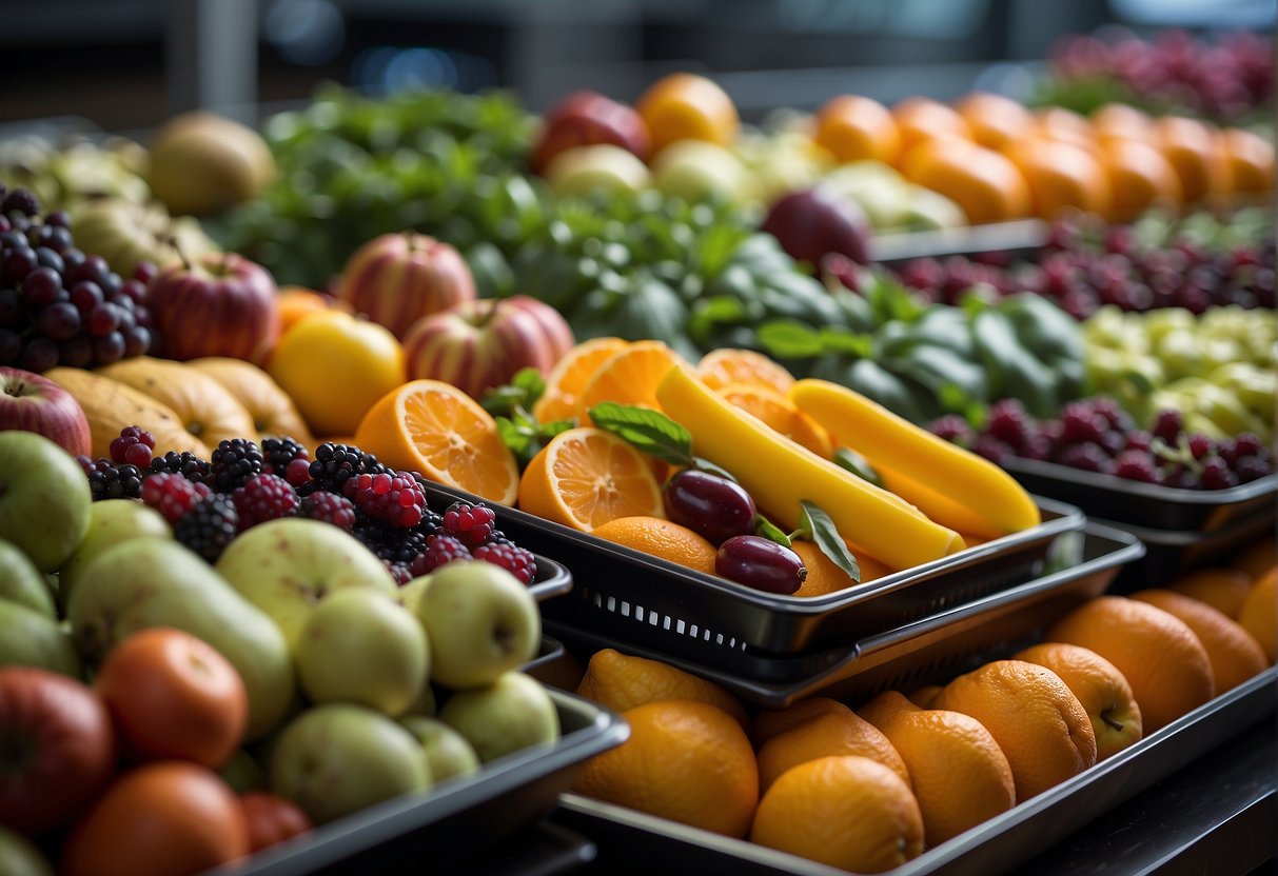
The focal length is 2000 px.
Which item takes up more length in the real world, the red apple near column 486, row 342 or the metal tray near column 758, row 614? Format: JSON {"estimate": "metal tray"}
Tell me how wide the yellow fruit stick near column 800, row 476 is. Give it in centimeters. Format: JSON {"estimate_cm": 3.7}
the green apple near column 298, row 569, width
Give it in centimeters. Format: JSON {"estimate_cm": 6.6}
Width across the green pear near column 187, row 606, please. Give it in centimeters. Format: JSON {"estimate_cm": 5.6}
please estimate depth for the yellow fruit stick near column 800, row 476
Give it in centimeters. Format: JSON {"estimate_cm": 97.2}
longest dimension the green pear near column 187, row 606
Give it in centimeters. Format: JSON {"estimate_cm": 8.8}
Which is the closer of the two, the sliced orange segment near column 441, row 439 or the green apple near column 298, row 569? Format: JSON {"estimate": "green apple"}
